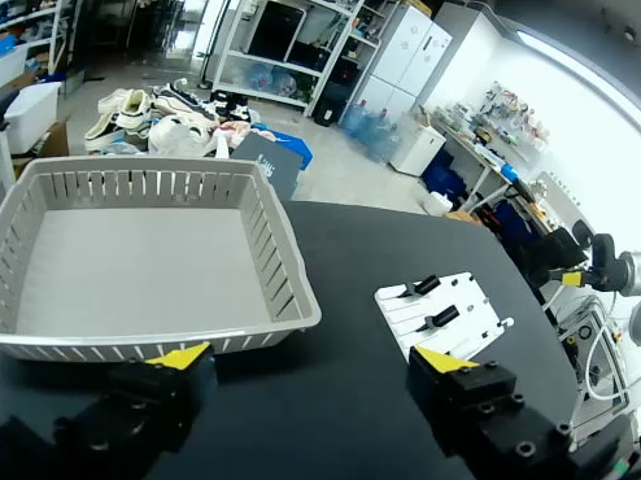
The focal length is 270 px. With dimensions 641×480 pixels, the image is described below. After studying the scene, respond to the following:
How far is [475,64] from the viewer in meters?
2.79

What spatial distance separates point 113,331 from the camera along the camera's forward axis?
20.6cm

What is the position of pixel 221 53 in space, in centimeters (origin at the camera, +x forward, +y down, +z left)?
(224.3, -196.1, 102.2)

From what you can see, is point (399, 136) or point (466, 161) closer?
point (399, 136)

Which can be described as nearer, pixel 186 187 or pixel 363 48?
pixel 186 187

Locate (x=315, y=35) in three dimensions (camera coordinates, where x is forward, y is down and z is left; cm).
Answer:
(264.0, -247.9, 4.1)

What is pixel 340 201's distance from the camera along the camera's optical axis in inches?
79.94

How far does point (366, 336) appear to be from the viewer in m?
0.33

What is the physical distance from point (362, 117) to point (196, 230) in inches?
121.71

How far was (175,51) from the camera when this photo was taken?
10.072ft

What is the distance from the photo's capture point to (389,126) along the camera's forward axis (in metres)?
2.75

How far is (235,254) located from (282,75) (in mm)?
3047

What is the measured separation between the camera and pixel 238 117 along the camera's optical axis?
1.08 metres

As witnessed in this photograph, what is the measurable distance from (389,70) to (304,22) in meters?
1.19

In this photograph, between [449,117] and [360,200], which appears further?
[449,117]

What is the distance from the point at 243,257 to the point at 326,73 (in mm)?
3055

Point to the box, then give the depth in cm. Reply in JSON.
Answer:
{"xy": [142, 339], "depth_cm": 15.5}

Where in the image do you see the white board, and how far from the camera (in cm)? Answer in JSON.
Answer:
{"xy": [441, 312], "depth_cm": 37.8}

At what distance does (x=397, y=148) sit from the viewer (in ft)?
9.27
